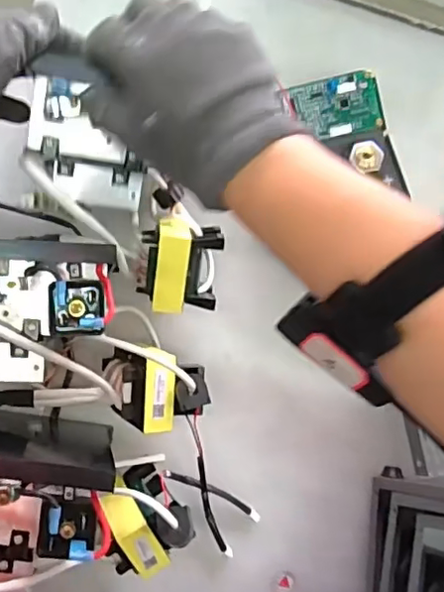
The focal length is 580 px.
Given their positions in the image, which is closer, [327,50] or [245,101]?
[245,101]

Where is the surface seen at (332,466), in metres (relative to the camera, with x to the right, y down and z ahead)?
(0.096, 0.154, 0.557)

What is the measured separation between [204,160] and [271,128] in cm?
3.6

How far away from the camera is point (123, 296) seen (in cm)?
49.4

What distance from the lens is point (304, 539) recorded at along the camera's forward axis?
544 mm

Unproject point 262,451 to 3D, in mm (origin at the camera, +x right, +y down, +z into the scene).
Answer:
(32, 140, 543)

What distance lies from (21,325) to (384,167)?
356 mm

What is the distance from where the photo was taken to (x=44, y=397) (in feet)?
1.454

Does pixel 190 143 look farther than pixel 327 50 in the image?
No

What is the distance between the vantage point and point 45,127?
37.3 centimetres

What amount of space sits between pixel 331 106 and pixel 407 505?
13.56 inches

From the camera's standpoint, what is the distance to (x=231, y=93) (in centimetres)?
28.9

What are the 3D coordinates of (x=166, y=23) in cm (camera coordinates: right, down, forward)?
(-3.0, -14.2, 29.4)

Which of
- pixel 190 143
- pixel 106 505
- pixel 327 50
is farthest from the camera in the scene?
pixel 327 50

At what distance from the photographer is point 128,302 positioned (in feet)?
1.627

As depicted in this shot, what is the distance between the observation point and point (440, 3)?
60.0 centimetres

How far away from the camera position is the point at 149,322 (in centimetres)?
50.2

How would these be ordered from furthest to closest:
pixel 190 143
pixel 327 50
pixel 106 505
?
pixel 327 50
pixel 106 505
pixel 190 143

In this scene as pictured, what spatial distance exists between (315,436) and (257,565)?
0.124 meters

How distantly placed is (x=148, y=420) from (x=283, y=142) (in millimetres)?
236

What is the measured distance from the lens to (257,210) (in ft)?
0.986

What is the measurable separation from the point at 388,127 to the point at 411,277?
0.328m
